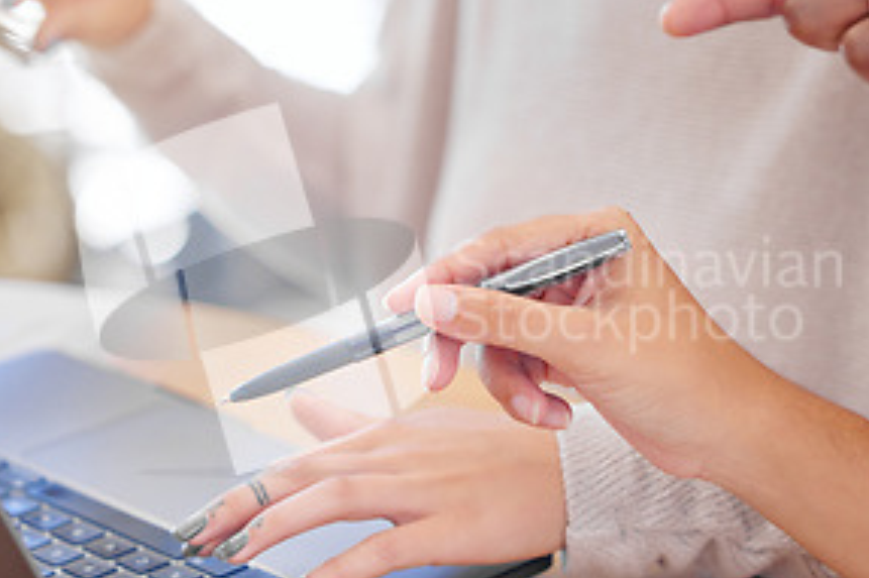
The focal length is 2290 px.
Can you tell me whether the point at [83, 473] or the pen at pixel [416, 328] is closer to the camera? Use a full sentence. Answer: Between the point at [83, 473] and the pen at pixel [416, 328], the lens is nearest to the pen at pixel [416, 328].
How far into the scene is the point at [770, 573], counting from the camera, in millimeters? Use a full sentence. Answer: The point at [770, 573] is at a depth of 880 millimeters.
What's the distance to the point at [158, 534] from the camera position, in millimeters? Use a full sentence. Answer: Seen from the camera, the point at [158, 534] lies at a depth of 890 millimeters.
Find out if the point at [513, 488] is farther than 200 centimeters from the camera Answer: Nope.
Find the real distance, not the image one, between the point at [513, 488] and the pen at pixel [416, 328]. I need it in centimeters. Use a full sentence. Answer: The direct distance between the point at [513, 488] and the pen at pixel [416, 328] works out to 10.2 centimeters.
